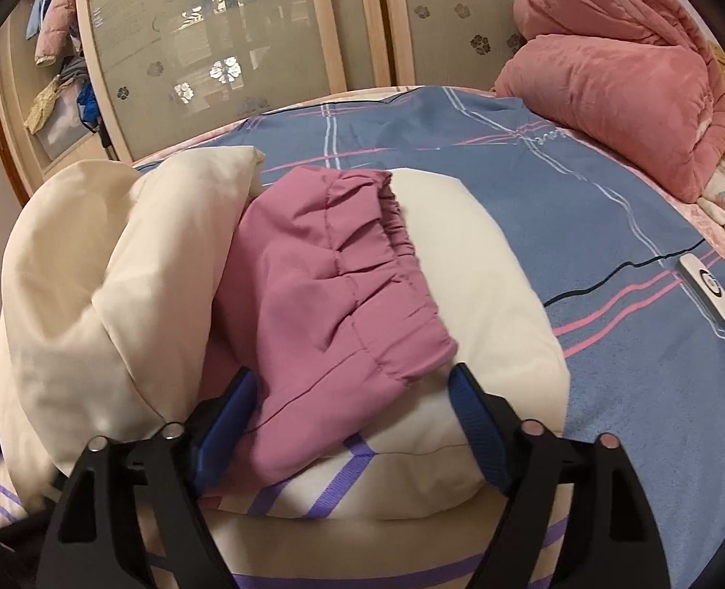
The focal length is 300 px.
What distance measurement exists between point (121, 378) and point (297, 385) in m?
0.061

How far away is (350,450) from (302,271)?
71 millimetres

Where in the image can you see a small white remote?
(707, 288)

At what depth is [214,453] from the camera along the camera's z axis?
6.8cm

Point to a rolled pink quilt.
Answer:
(614, 89)

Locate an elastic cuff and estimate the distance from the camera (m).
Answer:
(411, 303), 0.108 m

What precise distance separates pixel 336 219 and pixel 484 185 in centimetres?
23.6

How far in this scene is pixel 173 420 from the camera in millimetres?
78

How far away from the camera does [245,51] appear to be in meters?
0.618

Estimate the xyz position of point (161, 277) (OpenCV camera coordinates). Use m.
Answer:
(-0.068, -0.006, 0.085)

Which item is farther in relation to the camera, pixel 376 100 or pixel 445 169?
pixel 376 100

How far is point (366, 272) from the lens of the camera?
0.117 metres

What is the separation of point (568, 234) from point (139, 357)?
0.294 meters

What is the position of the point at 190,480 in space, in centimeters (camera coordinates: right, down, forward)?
(-4.2, 4.6, 5.4)

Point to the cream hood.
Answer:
(99,286)

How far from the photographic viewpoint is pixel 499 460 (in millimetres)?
65

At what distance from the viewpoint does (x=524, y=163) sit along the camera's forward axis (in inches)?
12.83

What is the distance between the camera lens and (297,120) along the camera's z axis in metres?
0.563

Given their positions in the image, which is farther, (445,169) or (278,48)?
(278,48)

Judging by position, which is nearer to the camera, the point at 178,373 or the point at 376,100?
the point at 178,373

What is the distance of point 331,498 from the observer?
88 mm
